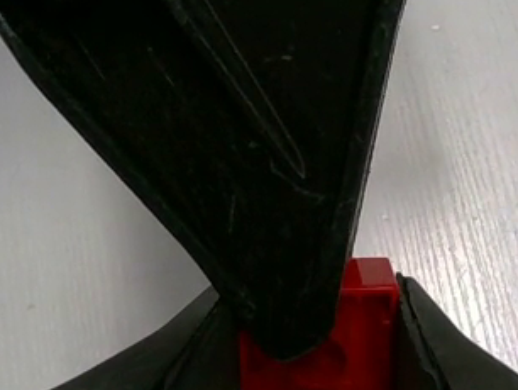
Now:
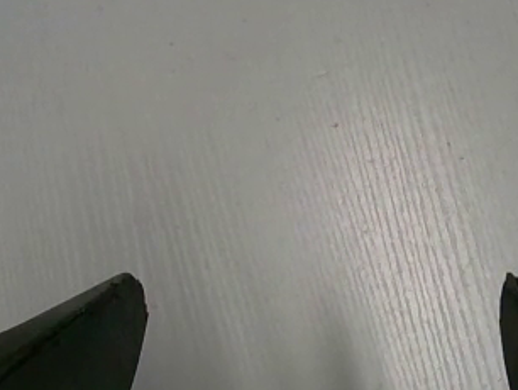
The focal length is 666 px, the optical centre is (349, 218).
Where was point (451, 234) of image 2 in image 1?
[462, 292]
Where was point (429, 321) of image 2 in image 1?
hidden
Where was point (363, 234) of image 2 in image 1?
hidden
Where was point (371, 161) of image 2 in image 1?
[388, 220]
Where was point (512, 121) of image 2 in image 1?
out of view
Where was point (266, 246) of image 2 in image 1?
hidden
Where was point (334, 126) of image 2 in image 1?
hidden
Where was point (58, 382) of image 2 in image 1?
on the gripper
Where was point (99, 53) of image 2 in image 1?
hidden
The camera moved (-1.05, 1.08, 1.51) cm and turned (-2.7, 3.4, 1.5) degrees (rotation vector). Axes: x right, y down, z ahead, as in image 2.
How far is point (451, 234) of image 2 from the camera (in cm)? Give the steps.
Match in image 1: (462, 292)
Lens distortion: small
With the camera's turn undone = (462, 292) rotated by (2.7, -3.4, -1.5) degrees = (423, 257)
Disparity in x = 423 - 451 = -28 px
Pixels from centre = 423 - 349 = 74 px
Depth = (focal length * move right - pixels from centre * move ahead) / disparity = (666 * (-1.05) - 74 * 1.51) / (-28) = (-699.3 - 111.74) / (-28) = -811.04 / (-28) = 29.0 cm
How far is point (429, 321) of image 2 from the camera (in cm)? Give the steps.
Match in image 1: hidden, so can't triangulate
Estimated depth: about 28.7 cm
